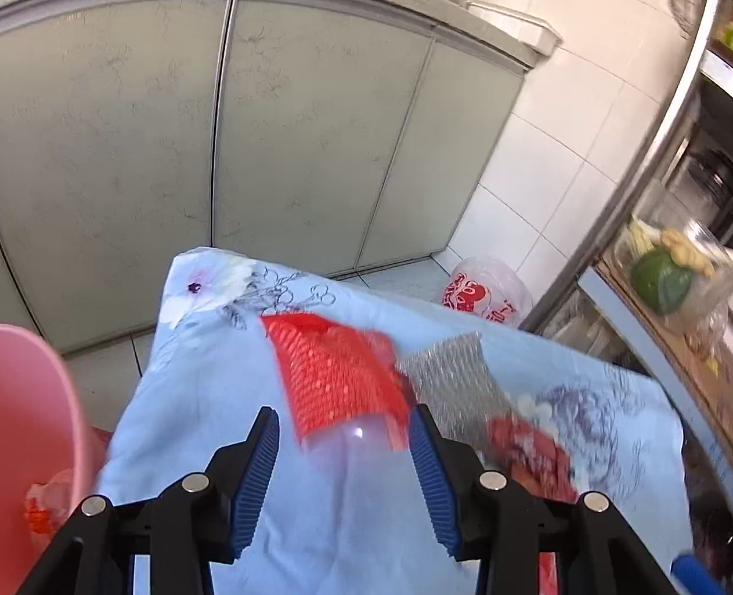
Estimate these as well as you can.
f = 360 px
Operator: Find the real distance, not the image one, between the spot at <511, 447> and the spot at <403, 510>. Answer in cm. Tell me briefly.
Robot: 7.3 cm
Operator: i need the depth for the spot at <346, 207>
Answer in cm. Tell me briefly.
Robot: I'd estimate 79.2 cm.
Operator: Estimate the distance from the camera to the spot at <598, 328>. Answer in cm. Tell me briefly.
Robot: That's 56.2 cm.
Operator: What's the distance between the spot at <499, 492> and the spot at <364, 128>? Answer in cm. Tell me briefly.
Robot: They're about 70.2 cm apart.
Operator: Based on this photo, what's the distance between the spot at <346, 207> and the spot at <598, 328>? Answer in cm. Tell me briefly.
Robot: Around 58.4 cm.
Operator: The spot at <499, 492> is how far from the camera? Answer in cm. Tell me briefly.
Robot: Its depth is about 7.0 cm.
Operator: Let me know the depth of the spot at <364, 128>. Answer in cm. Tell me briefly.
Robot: About 65.8 cm from the camera.
